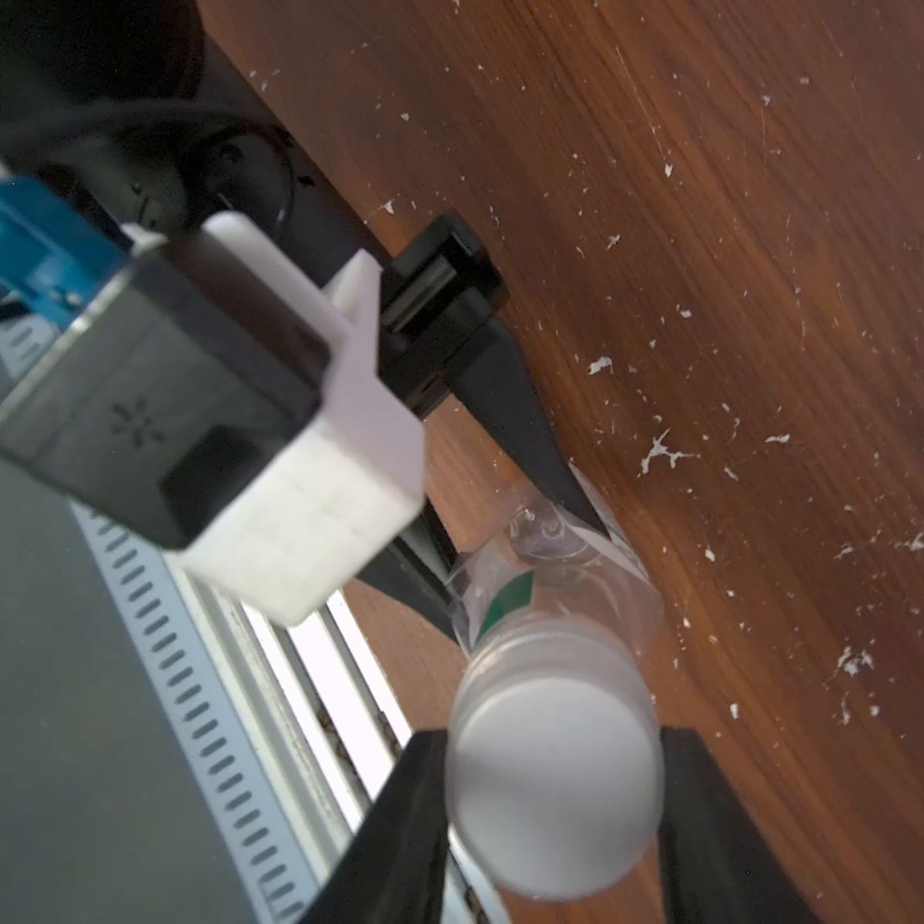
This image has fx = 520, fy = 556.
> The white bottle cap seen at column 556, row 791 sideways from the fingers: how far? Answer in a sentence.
The side offset from the fingertips to the white bottle cap seen at column 556, row 791 works out to 0.3 centimeters to the right.
